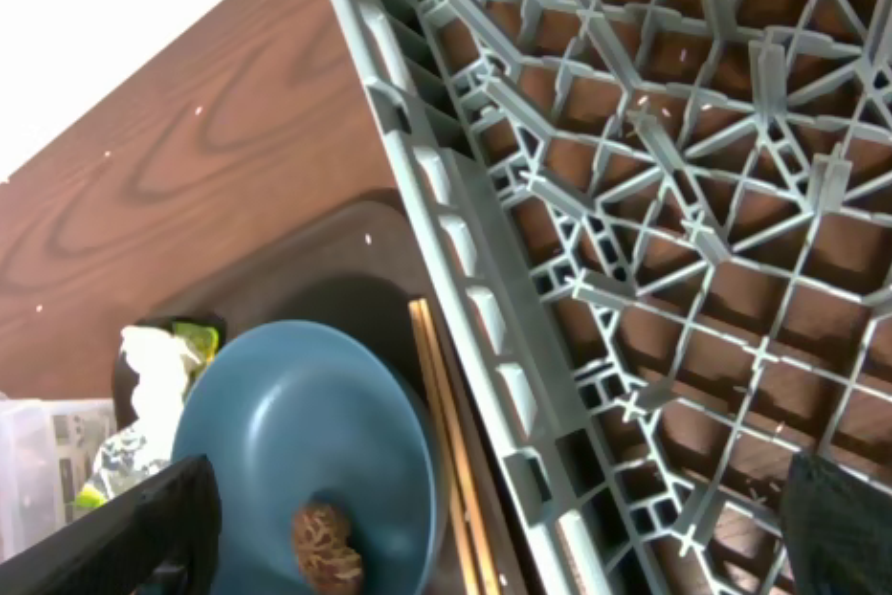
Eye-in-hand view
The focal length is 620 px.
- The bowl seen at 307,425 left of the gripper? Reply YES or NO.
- YES.
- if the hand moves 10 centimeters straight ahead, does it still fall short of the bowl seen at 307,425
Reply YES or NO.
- YES.
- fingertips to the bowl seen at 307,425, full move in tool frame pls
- Left by 13.6 centimeters, down by 18.9 centimeters, forward by 26.5 centimeters.
